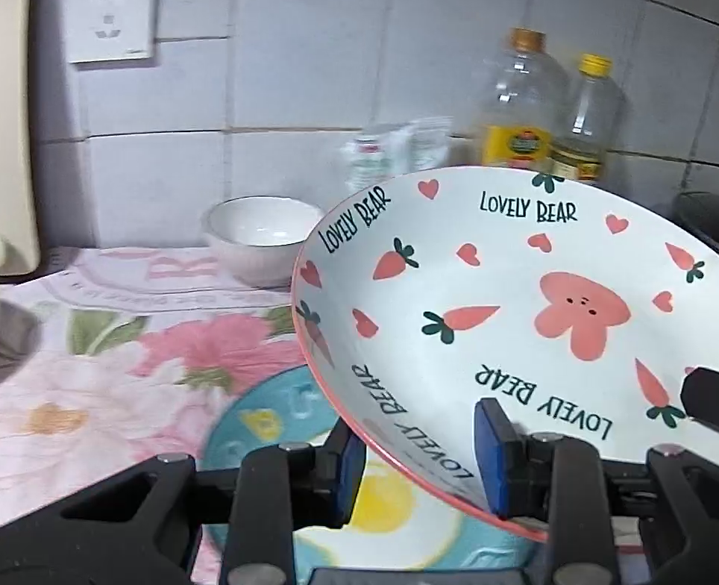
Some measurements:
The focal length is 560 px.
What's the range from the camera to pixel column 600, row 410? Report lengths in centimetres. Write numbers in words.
eighteen centimetres
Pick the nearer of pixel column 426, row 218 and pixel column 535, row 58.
pixel column 426, row 218
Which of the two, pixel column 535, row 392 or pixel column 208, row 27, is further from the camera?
pixel column 208, row 27
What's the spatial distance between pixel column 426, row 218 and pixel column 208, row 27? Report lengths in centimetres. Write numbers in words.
thirty-six centimetres
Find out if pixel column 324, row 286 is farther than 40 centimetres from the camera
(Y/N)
N
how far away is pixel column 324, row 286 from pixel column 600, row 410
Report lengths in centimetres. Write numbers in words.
eleven centimetres
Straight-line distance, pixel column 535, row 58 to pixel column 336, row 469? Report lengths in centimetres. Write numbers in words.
fifty-two centimetres
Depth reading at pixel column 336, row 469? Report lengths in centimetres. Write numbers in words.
eleven centimetres
